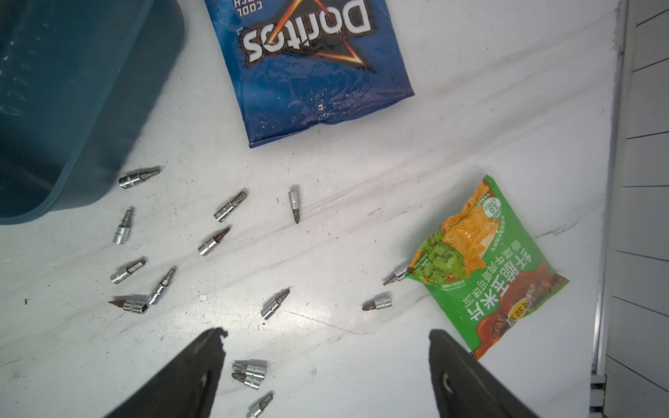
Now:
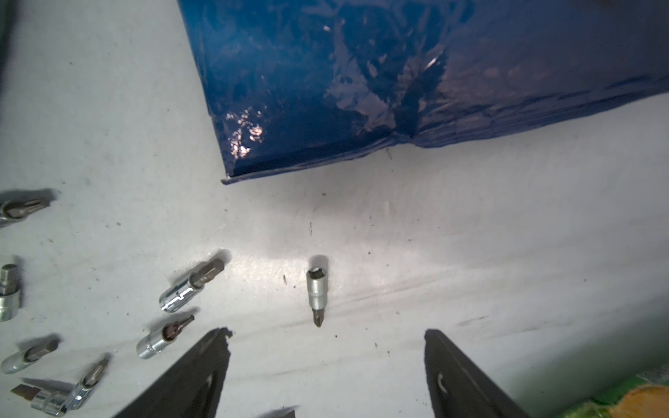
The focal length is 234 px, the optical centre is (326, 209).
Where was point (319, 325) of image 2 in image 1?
[297, 224]
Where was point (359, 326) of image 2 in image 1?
[319, 223]
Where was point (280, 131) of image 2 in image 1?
[272, 123]
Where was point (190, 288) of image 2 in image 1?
[232, 207]
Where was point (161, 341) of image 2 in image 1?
[214, 242]
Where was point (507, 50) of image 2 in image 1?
[349, 88]
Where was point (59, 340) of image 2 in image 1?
[145, 261]
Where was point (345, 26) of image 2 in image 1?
[292, 84]
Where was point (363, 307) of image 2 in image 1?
[319, 211]
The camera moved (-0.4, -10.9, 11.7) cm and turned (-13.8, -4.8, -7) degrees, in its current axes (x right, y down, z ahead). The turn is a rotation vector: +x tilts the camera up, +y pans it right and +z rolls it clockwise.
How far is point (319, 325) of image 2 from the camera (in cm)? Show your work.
Same point in image 1: (297, 224)
Lens distortion: small, but non-square pixels can throw off triangulation
Depth by eye ≈ 12.8 cm
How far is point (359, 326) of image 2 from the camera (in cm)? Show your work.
Same point in image 1: (319, 223)
Lens distortion: small, but non-square pixels can throw off triangulation
Depth by eye ≈ 13.4 cm
